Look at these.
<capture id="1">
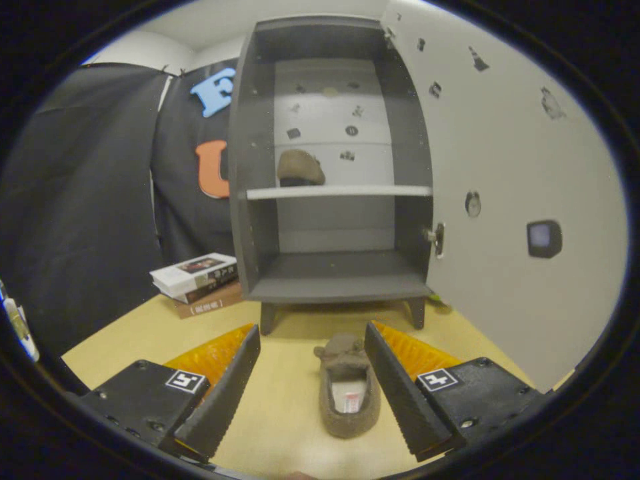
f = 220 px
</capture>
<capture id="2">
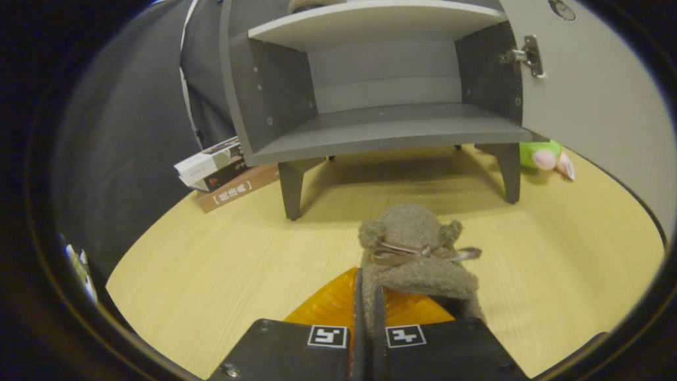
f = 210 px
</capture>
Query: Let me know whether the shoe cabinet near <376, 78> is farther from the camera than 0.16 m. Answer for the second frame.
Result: yes
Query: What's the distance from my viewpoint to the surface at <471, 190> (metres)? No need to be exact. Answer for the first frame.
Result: 0.24
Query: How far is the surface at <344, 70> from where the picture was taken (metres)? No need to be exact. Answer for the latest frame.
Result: 0.40
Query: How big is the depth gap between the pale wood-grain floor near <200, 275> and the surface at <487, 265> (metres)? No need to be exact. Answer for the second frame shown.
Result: 0.07
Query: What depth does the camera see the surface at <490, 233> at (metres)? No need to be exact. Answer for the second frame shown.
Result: 0.20
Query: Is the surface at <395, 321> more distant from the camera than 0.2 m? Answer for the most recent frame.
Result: no
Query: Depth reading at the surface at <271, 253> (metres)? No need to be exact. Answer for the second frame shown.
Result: 0.25
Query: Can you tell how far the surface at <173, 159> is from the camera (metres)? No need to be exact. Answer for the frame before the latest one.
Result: 0.79
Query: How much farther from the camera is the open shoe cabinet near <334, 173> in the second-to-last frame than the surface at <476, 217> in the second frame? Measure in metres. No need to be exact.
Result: 0.36
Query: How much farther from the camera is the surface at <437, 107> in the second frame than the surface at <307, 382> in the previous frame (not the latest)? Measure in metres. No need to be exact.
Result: 0.07
